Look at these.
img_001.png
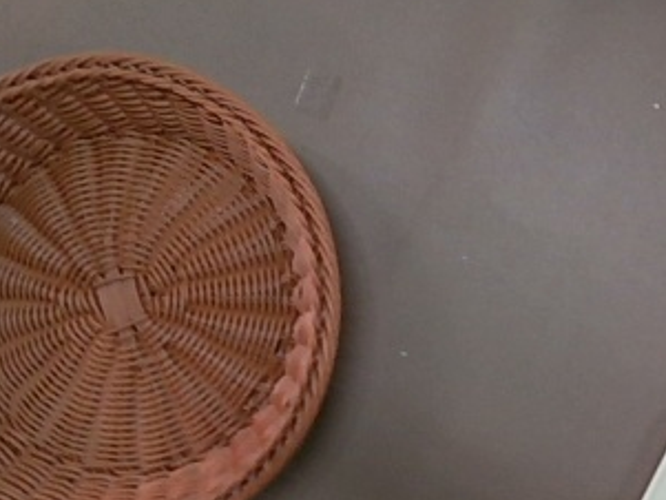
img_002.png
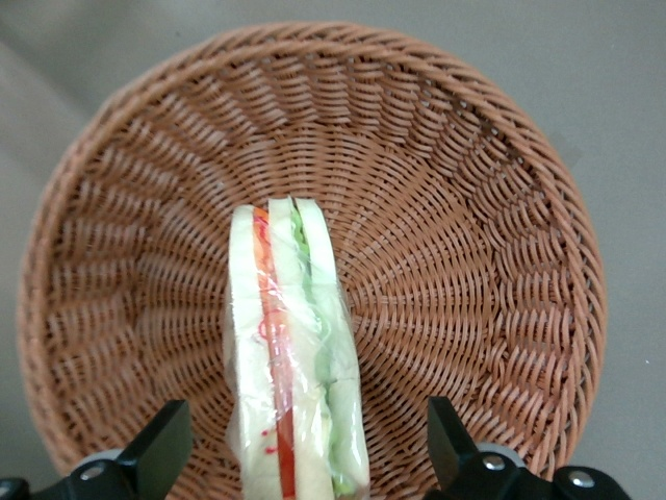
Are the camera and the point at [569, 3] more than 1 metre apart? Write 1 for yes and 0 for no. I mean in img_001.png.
0
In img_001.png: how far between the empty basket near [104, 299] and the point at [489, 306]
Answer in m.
I'd say 0.245 metres.
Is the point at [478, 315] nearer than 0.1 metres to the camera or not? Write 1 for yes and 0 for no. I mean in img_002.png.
0
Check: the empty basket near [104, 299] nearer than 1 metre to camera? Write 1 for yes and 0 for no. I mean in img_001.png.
1
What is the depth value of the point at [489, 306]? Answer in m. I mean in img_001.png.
Looks like 0.533 metres.
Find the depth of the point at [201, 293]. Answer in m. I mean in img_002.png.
Its depth is about 0.241 metres.
